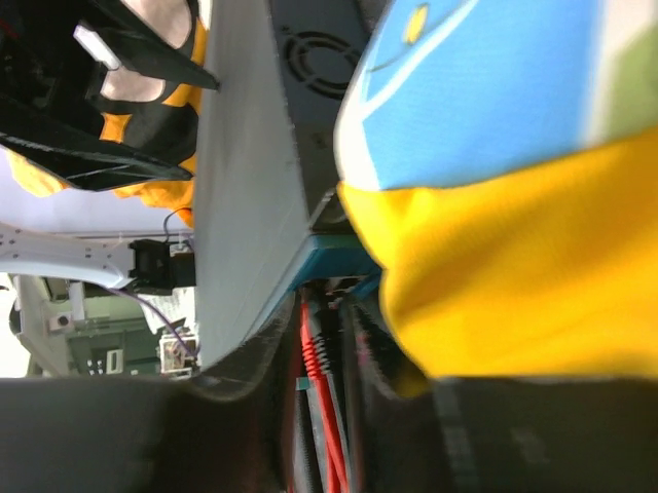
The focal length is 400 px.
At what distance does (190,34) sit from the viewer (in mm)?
511

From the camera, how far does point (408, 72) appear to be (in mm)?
60

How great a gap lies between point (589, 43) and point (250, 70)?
182mm

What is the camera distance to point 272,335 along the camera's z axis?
10.1cm

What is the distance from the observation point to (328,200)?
0.11 metres

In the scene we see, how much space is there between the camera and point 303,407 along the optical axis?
0.18m

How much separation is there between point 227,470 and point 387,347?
5.3 centimetres

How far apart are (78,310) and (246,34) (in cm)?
109.8

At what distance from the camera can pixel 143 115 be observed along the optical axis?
1.899 feet

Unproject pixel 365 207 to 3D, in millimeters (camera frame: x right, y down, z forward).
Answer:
(6, -6, 66)

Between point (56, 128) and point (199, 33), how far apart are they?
0.34 metres

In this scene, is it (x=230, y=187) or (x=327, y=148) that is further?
(x=230, y=187)

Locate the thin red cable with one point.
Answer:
(314, 380)

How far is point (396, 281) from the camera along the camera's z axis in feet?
0.21

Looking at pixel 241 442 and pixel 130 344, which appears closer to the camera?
pixel 241 442

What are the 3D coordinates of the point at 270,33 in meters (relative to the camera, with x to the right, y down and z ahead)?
(-0.022, -0.084, 0.156)

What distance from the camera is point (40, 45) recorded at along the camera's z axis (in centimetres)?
24.0

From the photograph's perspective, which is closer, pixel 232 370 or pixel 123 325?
pixel 232 370
